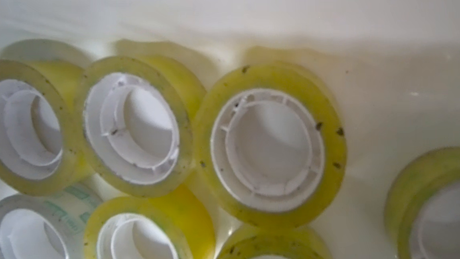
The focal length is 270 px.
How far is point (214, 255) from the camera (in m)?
0.107
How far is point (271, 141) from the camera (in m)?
0.094
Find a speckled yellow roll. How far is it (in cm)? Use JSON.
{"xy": [34, 155], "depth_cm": 10.9}
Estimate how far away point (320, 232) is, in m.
0.102
